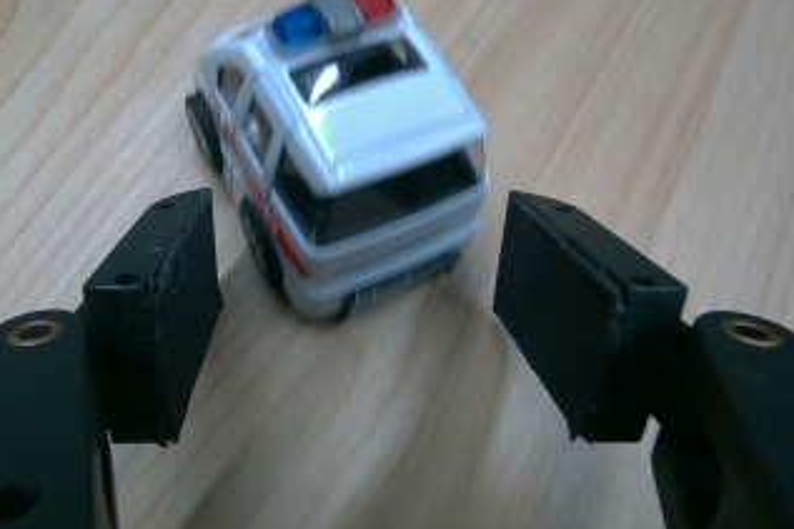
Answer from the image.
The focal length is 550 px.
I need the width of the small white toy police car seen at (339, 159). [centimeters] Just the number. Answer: 4.7
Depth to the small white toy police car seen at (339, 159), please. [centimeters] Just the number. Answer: 8.5
